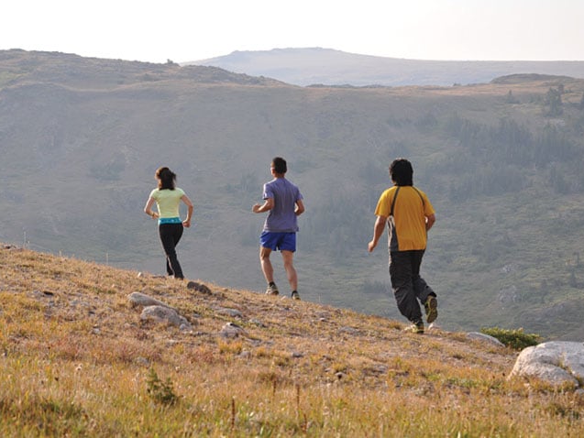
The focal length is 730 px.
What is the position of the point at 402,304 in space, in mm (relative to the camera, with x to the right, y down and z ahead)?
(1814, 1414, 12075)

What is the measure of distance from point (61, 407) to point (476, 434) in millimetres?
2900

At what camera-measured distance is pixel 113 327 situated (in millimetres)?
10458

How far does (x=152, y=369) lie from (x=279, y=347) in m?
4.98

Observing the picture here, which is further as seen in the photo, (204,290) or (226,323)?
(204,290)

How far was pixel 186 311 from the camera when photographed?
12.4 m

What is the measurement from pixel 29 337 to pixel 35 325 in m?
0.44

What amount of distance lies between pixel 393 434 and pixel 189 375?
126 inches

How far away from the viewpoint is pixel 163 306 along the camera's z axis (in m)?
11.7

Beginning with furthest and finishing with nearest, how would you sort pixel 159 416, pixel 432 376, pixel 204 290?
1. pixel 204 290
2. pixel 432 376
3. pixel 159 416

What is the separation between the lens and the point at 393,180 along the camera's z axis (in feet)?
38.5

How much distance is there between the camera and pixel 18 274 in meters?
13.4

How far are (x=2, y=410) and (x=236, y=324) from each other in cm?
717

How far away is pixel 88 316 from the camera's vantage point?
427 inches

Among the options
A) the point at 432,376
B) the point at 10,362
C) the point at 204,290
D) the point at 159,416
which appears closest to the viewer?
the point at 159,416

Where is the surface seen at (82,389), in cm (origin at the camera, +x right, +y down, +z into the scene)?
(-160, 131, 559)

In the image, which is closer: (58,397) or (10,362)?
(58,397)

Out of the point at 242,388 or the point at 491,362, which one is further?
the point at 491,362

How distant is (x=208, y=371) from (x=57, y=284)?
221 inches

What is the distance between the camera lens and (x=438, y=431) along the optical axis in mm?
5295

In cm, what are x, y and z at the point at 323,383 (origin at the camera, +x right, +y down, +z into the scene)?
(37, 193, 860)

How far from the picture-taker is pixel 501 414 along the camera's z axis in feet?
20.9

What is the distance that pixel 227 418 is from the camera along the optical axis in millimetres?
5196
